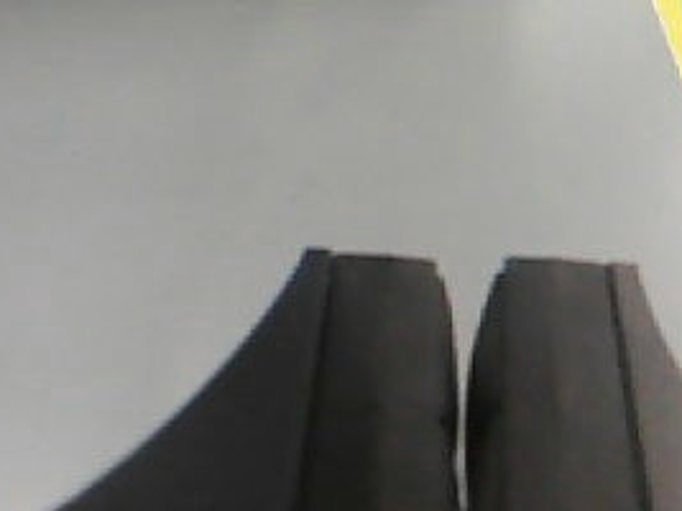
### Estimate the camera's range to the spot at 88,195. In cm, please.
185 centimetres

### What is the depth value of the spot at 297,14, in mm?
2301 millimetres

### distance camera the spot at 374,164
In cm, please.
185 centimetres

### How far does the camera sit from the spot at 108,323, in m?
1.60 metres

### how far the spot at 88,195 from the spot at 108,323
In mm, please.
312 millimetres

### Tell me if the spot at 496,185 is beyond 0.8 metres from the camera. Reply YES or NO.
YES

